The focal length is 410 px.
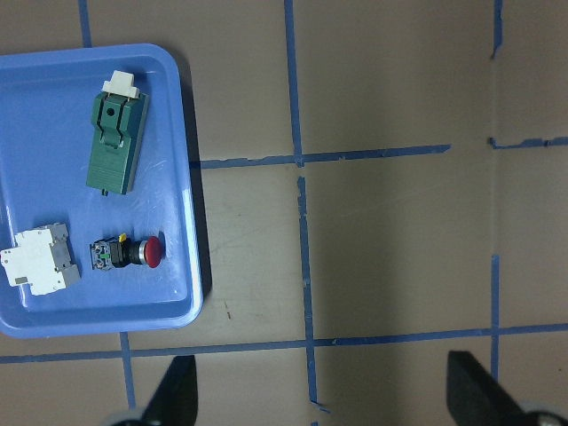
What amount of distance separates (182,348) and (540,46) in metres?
0.58

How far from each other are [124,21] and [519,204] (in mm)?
526

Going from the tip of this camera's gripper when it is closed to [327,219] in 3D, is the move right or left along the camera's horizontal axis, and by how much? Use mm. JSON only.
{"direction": "right", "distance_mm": 37}

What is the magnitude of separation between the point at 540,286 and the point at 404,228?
19.4cm

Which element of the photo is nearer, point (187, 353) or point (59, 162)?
point (59, 162)

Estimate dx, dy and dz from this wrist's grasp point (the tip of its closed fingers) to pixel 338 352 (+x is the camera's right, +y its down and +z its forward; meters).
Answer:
(0.054, 0.125, 0.376)

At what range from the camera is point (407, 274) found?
523 mm

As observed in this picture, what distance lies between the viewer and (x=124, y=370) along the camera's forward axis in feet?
1.77

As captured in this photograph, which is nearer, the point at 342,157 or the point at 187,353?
the point at 342,157

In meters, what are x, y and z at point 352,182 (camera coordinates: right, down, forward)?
(0.080, -0.037, 0.506)

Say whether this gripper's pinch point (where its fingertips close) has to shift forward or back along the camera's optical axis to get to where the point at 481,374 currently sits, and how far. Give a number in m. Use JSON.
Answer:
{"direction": "back", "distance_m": 0.036}

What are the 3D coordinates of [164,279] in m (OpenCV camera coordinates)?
(-0.156, 0.085, 0.521)

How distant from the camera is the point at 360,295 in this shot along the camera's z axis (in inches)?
20.71

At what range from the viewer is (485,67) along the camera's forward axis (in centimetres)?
48.8

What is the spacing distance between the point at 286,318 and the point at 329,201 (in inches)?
6.36

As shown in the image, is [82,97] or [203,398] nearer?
[82,97]

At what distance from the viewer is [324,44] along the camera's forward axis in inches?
19.04

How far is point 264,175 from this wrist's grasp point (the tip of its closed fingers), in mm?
362

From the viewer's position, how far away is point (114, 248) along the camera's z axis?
484 mm

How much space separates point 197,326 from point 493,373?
0.40m

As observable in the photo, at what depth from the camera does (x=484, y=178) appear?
0.51 meters

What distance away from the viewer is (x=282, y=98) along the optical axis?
0.49 m

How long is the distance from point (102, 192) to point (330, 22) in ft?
1.11

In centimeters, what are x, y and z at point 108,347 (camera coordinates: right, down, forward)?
(-23.4, 17.6, 53.5)

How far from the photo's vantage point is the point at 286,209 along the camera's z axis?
0.51m
